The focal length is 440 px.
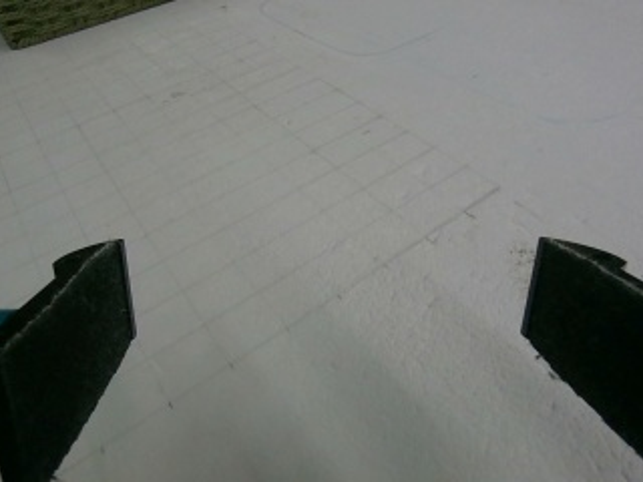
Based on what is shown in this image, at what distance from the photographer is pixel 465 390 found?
144 millimetres

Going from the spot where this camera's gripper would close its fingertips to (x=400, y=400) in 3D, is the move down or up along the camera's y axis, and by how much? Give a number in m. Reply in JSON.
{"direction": "down", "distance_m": 0.044}

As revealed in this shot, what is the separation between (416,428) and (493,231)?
0.09m

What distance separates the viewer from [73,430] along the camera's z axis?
0.226 feet

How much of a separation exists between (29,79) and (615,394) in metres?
0.38

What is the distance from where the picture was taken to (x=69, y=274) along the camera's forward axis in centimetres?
7.1

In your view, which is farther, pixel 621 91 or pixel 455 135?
pixel 621 91

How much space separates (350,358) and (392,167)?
0.10 m

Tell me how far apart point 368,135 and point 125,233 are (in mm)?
134

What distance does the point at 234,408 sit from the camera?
0.459 feet

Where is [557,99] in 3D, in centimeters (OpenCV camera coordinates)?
(13.0, -7.9, 25.5)

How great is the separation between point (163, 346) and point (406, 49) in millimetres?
252

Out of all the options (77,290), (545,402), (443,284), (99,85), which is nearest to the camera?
(77,290)

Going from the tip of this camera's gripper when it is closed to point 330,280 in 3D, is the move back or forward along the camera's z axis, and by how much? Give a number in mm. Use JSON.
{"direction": "forward", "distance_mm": 62}

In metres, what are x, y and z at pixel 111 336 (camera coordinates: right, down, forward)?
(-0.042, 0.019, 0.083)

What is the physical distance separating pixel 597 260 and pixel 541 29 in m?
0.29

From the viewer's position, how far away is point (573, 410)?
5.50 inches

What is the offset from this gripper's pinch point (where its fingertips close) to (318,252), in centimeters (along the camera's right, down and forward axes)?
(0.0, -0.2, 7.1)

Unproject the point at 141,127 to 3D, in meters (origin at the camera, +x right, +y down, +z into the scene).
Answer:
(-0.108, -0.068, 0.252)

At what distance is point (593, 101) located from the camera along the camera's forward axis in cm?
25.1

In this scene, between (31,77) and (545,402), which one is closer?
(545,402)

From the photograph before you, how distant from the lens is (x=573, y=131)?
9.20 inches

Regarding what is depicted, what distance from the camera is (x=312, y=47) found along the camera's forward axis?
0.31 m

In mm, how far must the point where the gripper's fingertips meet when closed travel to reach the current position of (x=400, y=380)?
59

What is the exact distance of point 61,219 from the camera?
0.660 ft

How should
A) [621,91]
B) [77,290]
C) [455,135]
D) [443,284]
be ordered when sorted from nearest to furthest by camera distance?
[77,290] → [443,284] → [455,135] → [621,91]

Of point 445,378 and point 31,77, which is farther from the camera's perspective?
point 31,77
